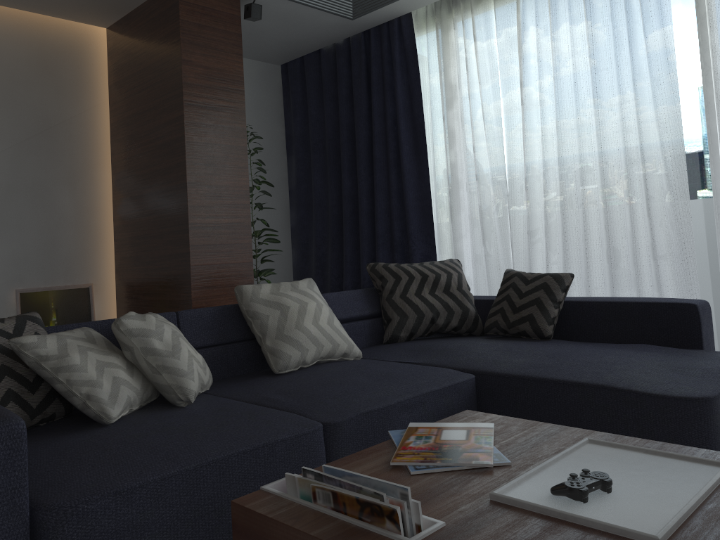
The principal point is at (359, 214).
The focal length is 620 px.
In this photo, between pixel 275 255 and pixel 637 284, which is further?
pixel 275 255

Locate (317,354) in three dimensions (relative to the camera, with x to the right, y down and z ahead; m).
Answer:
(-0.18, 0.61, 2.70)

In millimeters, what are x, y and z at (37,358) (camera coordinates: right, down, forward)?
(-999, 445, 1924)

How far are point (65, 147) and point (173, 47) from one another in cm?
120

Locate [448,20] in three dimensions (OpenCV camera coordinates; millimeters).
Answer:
(641, -1413, 4511)

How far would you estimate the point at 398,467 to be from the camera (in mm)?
1347

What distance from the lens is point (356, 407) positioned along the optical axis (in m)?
2.07

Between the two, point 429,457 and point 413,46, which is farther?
point 413,46

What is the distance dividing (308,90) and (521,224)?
2.31 meters

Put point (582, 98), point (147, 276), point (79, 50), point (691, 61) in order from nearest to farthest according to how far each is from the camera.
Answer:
point (691, 61)
point (582, 98)
point (147, 276)
point (79, 50)

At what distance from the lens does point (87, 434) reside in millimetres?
1813

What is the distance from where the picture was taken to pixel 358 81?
4.99 metres

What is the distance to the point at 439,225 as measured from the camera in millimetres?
4522

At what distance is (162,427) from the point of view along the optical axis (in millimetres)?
1850

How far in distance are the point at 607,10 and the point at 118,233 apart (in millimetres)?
3539

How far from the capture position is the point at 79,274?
4.39 metres

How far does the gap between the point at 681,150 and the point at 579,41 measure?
93 cm

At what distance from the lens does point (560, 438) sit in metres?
1.48

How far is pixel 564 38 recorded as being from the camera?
387 centimetres

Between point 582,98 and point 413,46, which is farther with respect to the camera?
point 413,46

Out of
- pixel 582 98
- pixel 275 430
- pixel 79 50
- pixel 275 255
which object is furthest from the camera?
pixel 275 255

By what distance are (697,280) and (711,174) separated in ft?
1.91

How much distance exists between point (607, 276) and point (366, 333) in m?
1.50
